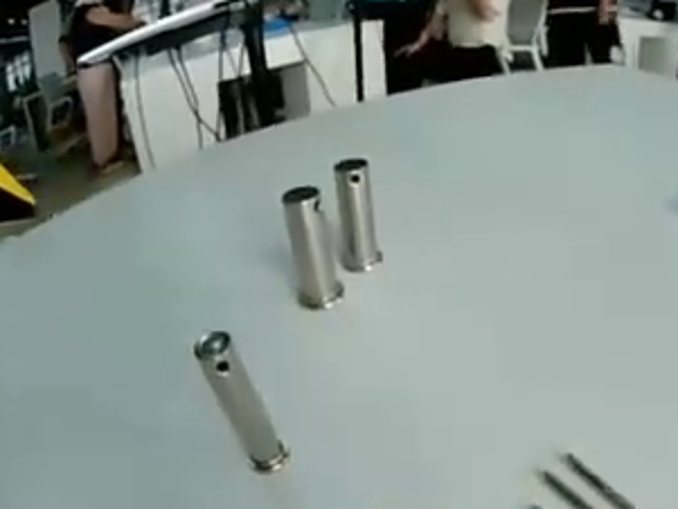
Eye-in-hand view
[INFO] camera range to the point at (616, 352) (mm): 195
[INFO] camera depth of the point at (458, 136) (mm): 484
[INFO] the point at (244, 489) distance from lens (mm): 172
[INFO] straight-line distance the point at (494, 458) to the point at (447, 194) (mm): 236
